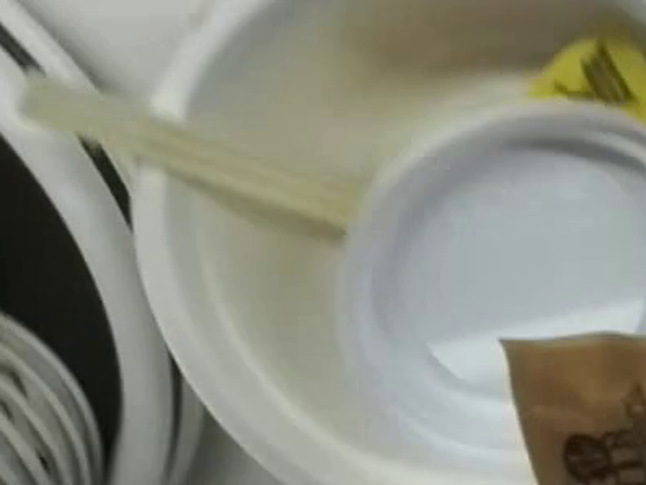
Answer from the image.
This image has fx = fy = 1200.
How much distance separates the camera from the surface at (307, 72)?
27.5 centimeters.
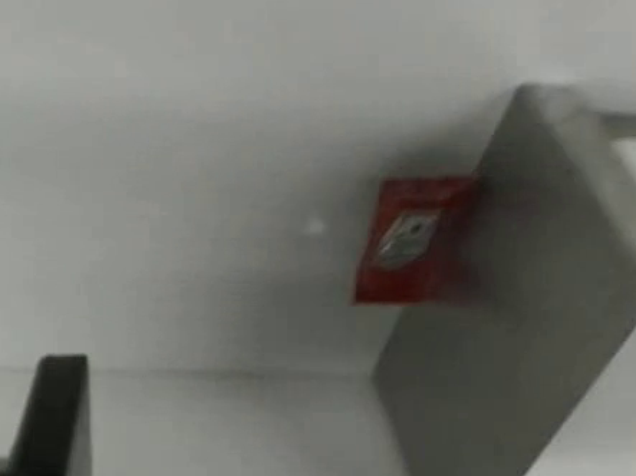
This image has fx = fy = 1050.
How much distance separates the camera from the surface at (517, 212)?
41.0 centimeters.
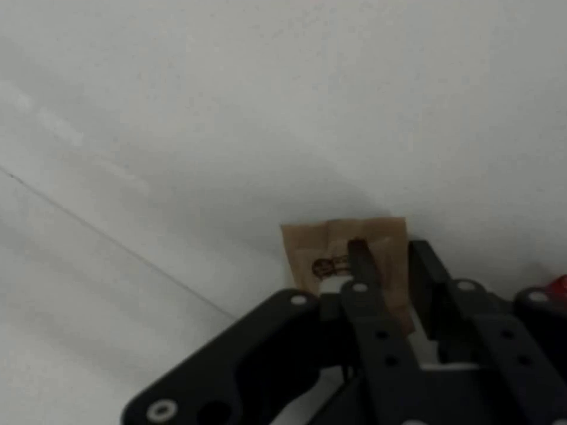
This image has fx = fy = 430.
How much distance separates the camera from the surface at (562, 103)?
12.6 centimeters.
